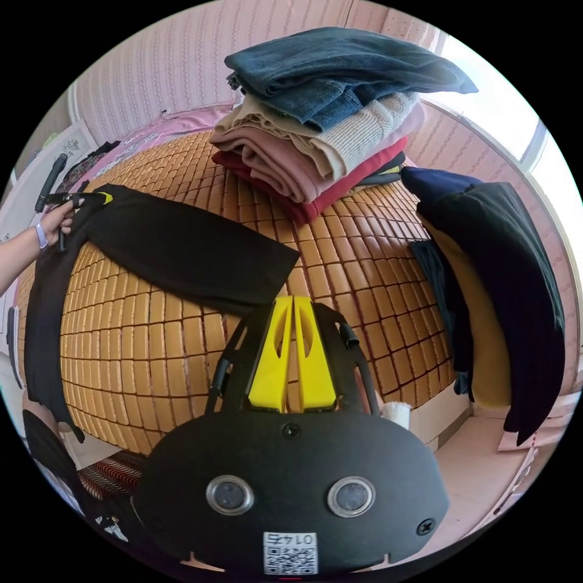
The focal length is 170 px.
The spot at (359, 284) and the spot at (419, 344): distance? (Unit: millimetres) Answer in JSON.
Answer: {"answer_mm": 114}
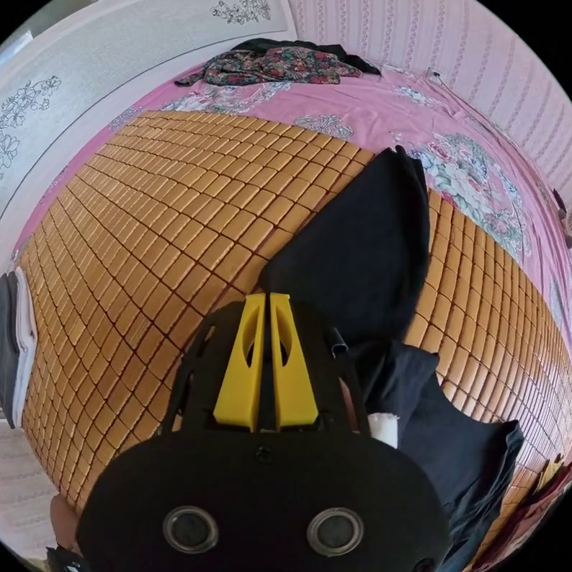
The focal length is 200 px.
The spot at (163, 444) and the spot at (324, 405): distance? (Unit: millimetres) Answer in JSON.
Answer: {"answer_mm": 52}
